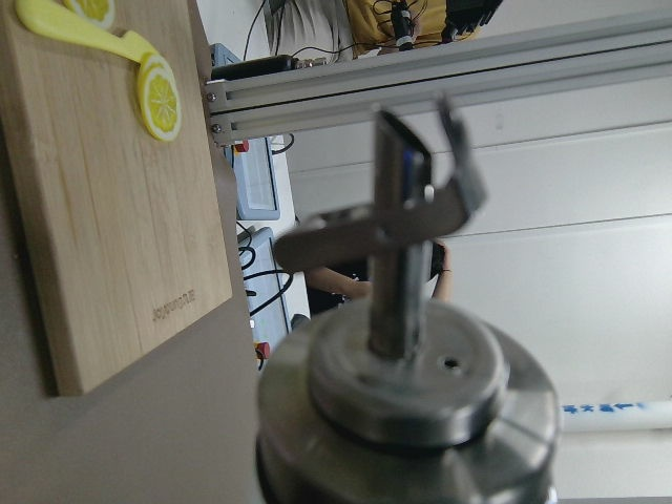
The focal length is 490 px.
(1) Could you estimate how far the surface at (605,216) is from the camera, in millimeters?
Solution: roughly 2344 mm
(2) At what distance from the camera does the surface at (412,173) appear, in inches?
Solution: roughly 5.8 in
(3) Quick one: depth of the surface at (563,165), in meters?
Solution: roughly 2.318 m
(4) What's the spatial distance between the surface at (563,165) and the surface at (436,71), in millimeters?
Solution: roughly 2092 mm
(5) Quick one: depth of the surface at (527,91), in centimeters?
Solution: roughly 47.7 cm
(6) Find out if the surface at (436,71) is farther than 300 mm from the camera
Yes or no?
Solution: yes
